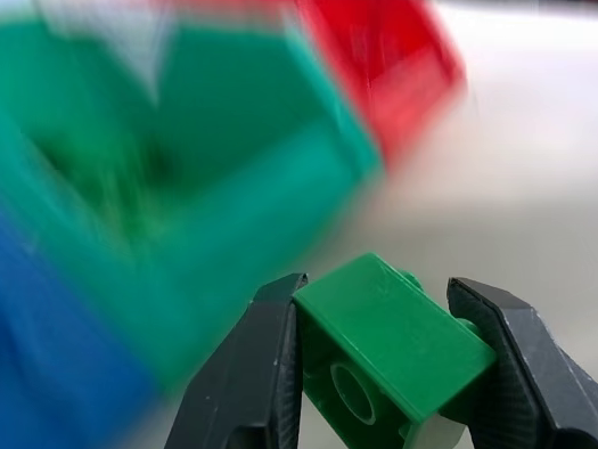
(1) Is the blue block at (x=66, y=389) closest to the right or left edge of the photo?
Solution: Left.
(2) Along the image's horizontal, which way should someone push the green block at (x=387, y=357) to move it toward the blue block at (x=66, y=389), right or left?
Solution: Left.
